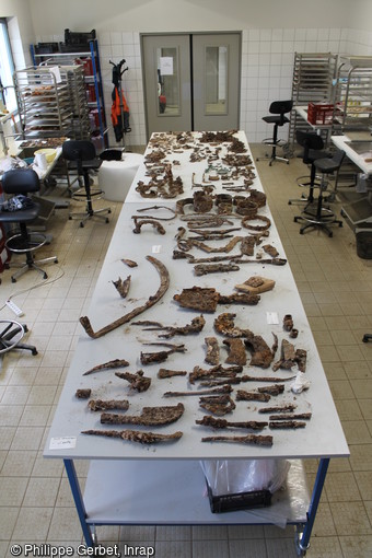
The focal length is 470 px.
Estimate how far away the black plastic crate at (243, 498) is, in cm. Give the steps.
Edge pixels: (208, 497), (271, 504)
Physical size ~ 32.3 cm
Apparent size = sqrt((271 - 208)**2 + (504 - 497)**2) = 63 px
Distance from the camera = focal length * physical size / apparent size = 470 * 32.3 / 63 = 241.0 cm
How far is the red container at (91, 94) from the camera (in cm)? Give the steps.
Edge pixels: (89, 85), (92, 102)
Physical size ~ 32.5 cm
Apparent size = sqrt((92 - 89)**2 + (102 - 85)**2) = 17 px
Distance from the camera = focal length * physical size / apparent size = 470 * 32.5 / 17 = 898.5 cm
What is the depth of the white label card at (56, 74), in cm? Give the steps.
Edge pixels: (54, 65), (57, 84)
Physical size ~ 27.3 cm
Apparent size = sqrt((57 - 54)**2 + (84 - 65)**2) = 19 px
Distance from the camera = focal length * physical size / apparent size = 470 * 27.3 / 19 = 675.3 cm
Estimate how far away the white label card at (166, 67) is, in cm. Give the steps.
Edge pixels: (166, 56), (166, 75)
Physical size ~ 37.4 cm
Apparent size = 75 - 56 = 19 px
Distance from the camera = focal length * physical size / apparent size = 470 * 37.4 / 19 = 925.2 cm
